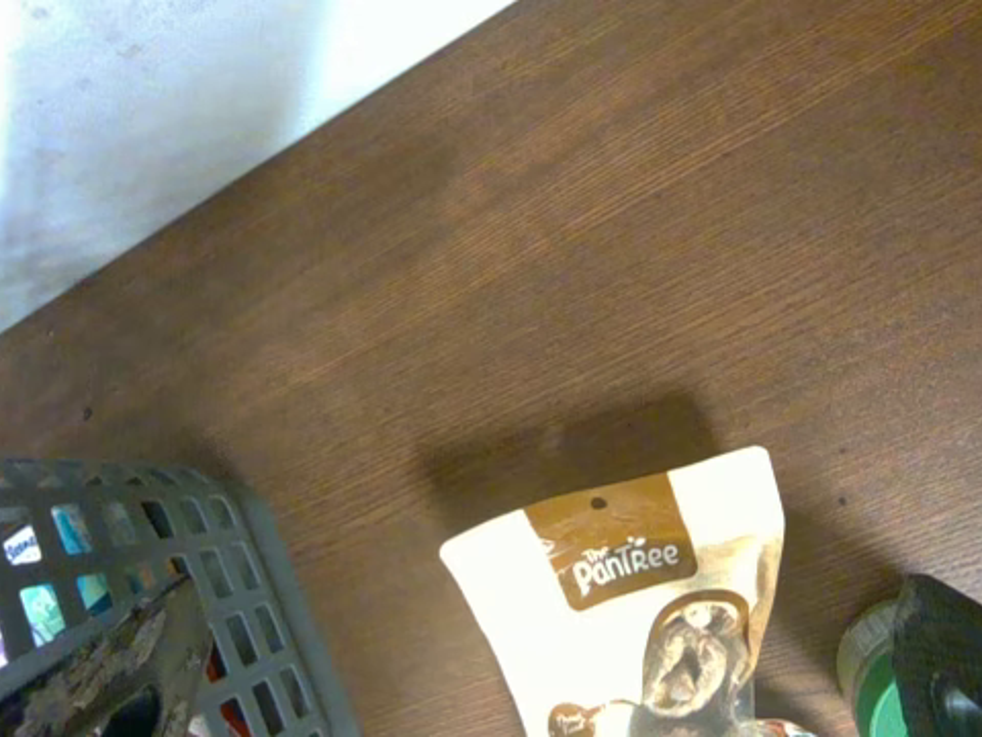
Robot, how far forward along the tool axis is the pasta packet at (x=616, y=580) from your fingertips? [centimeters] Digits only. 18.0
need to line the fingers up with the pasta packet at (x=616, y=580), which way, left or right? right
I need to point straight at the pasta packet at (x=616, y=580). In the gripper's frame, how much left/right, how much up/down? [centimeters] right 2.9 / down 15.9
